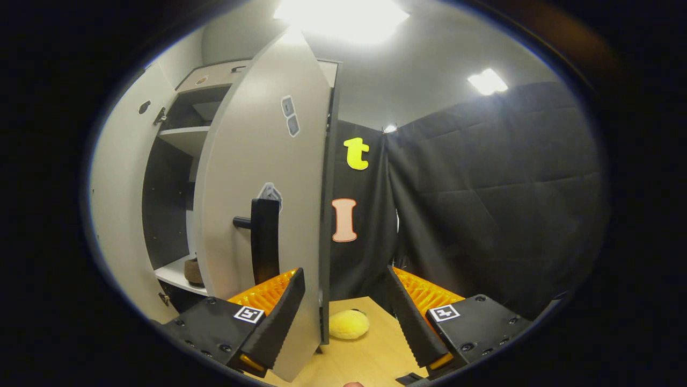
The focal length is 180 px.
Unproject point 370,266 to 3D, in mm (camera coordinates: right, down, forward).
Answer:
(185, 549, 1100)

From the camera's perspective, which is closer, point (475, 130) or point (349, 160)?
point (475, 130)

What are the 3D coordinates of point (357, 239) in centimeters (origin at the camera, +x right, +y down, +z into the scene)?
(8.7, 32.1, 111.2)

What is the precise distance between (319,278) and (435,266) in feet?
2.552

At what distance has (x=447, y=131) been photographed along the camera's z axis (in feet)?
2.684

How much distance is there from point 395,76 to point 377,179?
1.029m

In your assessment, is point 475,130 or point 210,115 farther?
point 475,130

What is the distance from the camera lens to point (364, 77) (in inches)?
41.64

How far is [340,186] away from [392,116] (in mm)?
880

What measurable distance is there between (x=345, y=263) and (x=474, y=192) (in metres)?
0.910

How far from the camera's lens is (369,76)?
1.045 m

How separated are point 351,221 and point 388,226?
0.866 ft

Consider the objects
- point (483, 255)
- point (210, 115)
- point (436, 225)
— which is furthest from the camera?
point (436, 225)

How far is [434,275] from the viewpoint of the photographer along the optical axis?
779 millimetres

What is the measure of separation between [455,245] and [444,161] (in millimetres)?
527

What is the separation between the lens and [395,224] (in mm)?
1130

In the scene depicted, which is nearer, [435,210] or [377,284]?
[435,210]

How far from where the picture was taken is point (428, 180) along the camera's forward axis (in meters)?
0.931

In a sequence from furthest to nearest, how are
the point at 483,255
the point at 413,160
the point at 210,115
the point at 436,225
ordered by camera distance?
1. the point at 413,160
2. the point at 436,225
3. the point at 483,255
4. the point at 210,115

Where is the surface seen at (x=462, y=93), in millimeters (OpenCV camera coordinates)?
(797, -787, 731)

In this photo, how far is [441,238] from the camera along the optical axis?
2.633 feet

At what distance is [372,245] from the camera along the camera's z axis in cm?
113.8

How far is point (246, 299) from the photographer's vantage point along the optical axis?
3.18 inches
